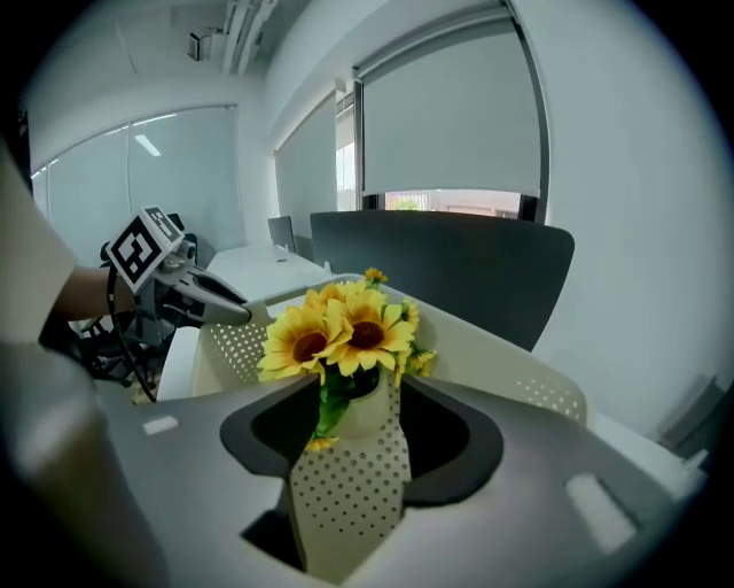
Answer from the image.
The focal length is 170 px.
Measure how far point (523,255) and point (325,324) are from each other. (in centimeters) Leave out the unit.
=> 26.7
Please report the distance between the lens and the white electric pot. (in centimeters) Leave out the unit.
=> Not in view
